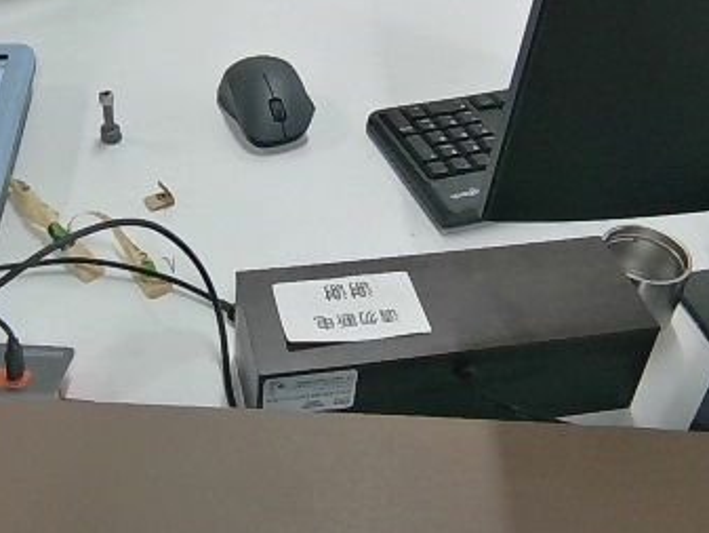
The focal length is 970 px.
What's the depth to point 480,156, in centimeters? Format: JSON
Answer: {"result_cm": 74.5}
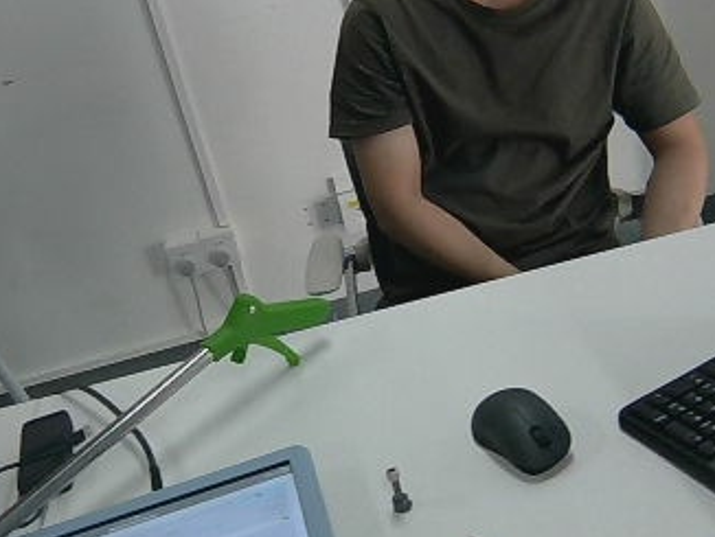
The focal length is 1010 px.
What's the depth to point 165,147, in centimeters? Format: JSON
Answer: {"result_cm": 233.3}
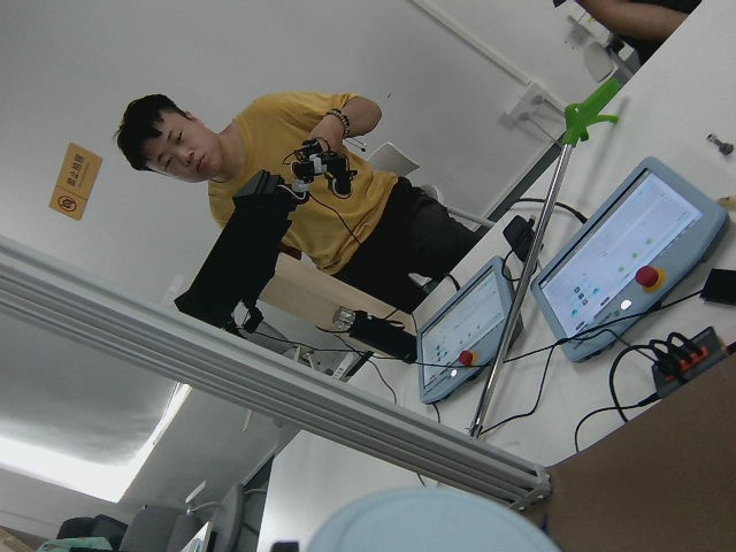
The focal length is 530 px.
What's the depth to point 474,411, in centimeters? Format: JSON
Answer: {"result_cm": 102.0}
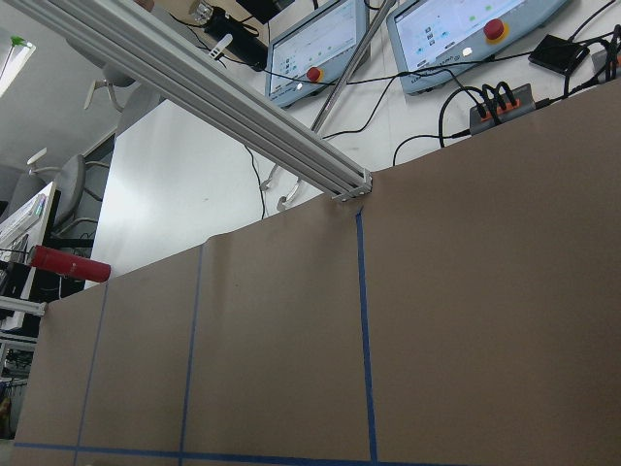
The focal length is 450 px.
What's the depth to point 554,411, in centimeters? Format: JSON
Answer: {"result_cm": 44.3}
